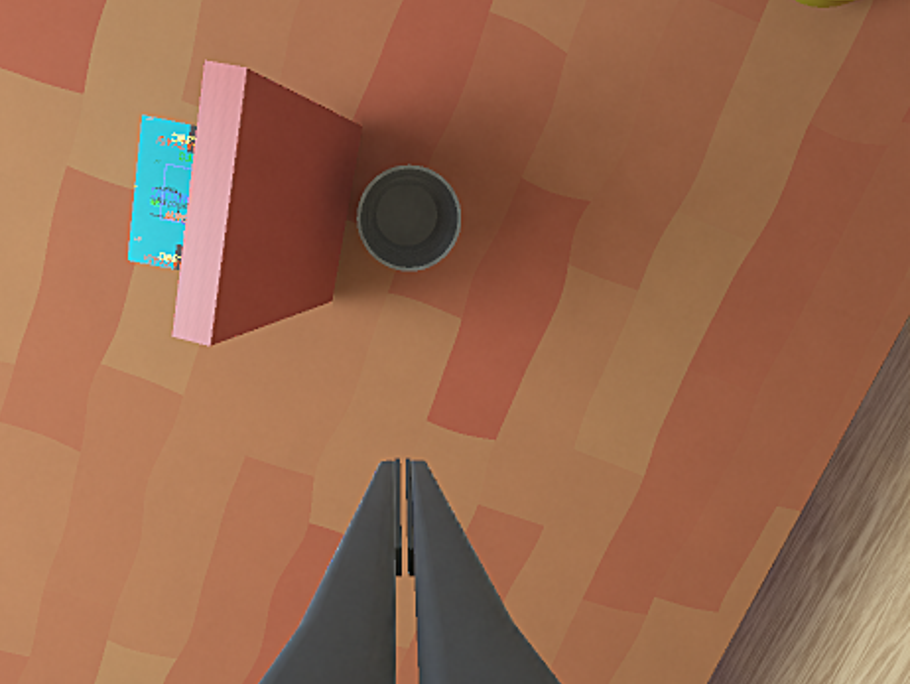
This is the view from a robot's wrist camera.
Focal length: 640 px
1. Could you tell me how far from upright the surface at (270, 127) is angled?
14°
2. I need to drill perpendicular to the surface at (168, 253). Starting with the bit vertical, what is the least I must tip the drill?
0°
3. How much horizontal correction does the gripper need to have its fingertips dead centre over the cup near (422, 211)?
1.3 in
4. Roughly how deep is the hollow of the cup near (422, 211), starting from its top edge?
2.2 in
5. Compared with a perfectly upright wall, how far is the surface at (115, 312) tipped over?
90°
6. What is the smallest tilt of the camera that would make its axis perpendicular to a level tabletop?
15°
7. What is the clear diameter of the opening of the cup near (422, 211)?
2.2 in
